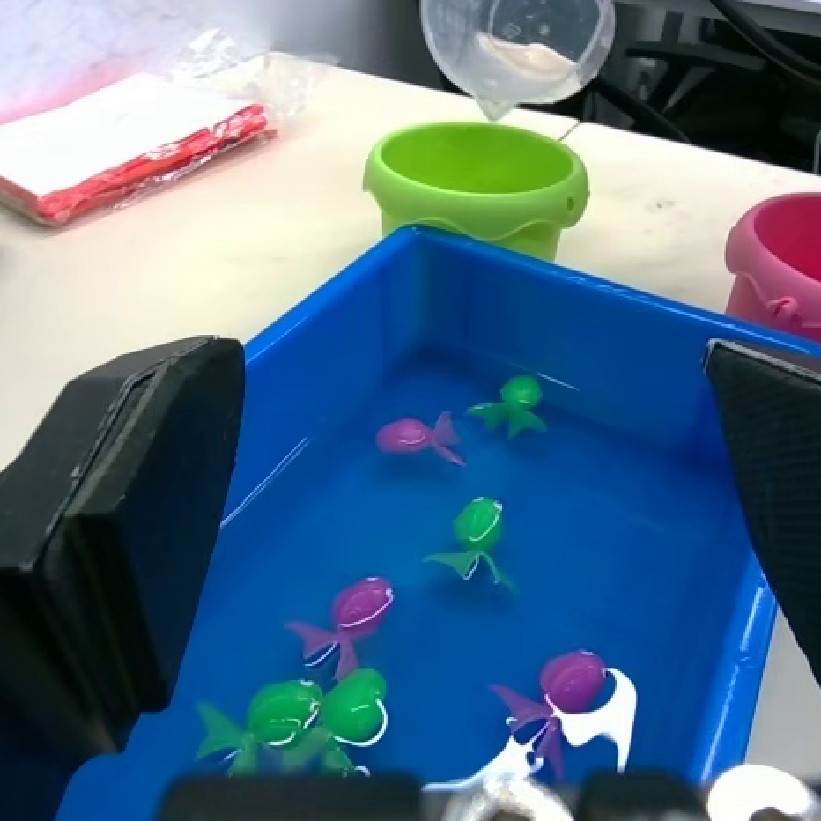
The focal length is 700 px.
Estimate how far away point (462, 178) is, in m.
0.393
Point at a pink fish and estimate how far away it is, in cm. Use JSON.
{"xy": [400, 437], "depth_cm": 30.5}
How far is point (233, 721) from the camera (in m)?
0.207
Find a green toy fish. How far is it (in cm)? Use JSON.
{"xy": [284, 710], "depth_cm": 20.5}
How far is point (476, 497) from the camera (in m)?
0.281
